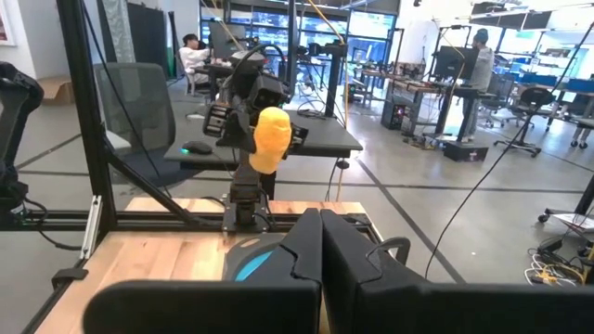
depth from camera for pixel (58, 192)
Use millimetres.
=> 2416 millimetres
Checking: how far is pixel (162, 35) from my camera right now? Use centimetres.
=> 553.5 centimetres
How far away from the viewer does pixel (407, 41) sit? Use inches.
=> 209.6 inches
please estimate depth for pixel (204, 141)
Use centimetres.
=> 125.7 centimetres
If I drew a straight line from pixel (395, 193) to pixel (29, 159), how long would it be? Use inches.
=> 144.5 inches
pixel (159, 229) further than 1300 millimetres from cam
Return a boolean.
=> false
